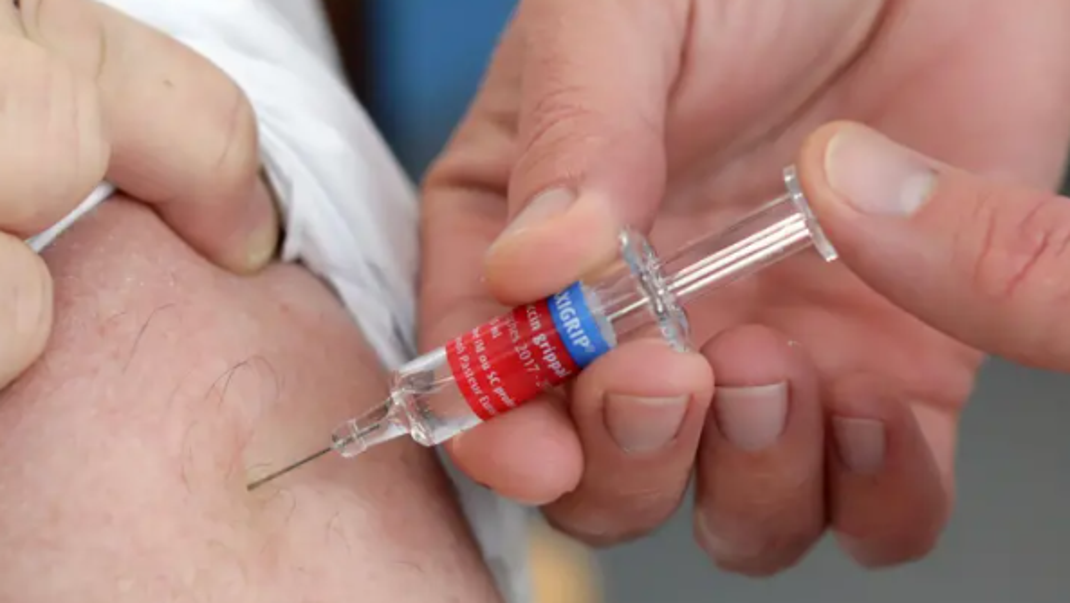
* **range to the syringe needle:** 0.227 m
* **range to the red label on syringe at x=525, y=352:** 0.223 m
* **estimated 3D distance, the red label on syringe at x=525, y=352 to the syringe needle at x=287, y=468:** 0.036 m
